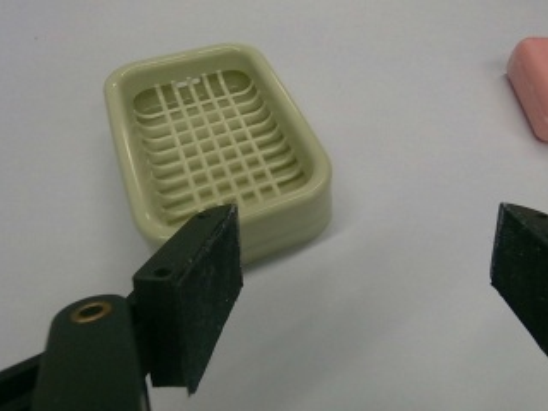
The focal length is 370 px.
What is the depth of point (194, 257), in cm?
7.3
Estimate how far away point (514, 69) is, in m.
0.246
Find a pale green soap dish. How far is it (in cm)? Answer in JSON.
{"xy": [216, 142], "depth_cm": 18.8}
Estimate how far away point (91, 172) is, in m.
0.195
